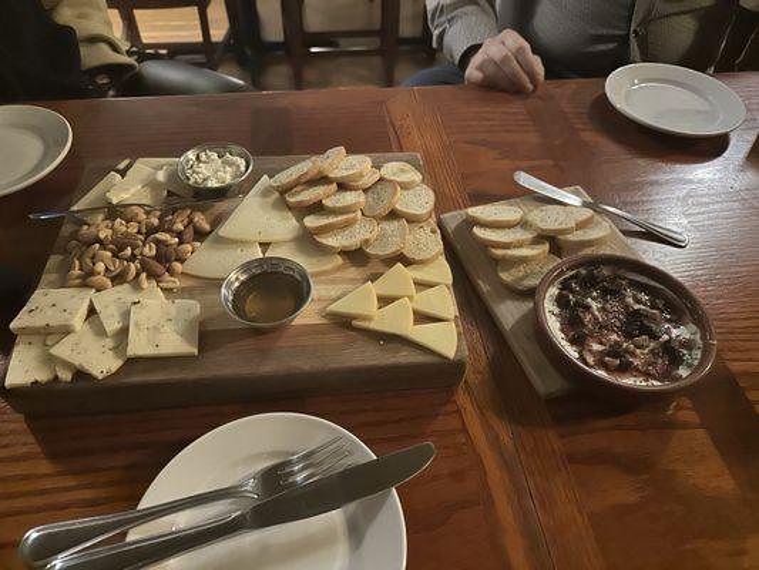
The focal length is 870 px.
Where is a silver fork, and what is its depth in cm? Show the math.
Position in the image: (124, 520)
Opposite edges: (19, 552), (349, 452)
Size in pixels = sqrt((349 - 19)^2 + (552 - 452)^2) = 345 px
Real size ≈ 21.6 cm
Depth = focal length * real size / size in pixels = 870 * 21.6 / 345 = 54.5 cm
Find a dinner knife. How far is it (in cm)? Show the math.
Position in the image: (600, 208)
Opposite edges: (514, 175), (688, 241)
Size in pixels = sqrt((688 - 514)^2 + (241 - 175)^2) = 186 px
Real size ≈ 16.7 cm
Depth = focal length * real size / size in pixels = 870 * 16.7 / 186 = 78.1 cm
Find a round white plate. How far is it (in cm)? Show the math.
Position in the image: (675, 100)
Opposite edges: (607, 83), (745, 117)
Size in pixels = sqrt((745 - 607)^2 + (117 - 83)^2) = 142 px
Real size ≈ 15.0 cm
Depth = focal length * real size / size in pixels = 870 * 15.0 / 142 = 91.9 cm
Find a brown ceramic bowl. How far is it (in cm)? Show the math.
Position in the image: (593, 374)
Opposite edges: (536, 307), (715, 346)
Size in pixels = sqrt((715 - 536)^2 + (346 - 307)^2) = 183 px
Real size ≈ 13.5 cm
Depth = focal length * real size / size in pixels = 870 * 13.5 / 183 = 64.2 cm
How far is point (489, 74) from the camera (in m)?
0.94
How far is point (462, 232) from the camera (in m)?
0.77
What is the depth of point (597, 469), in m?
0.61
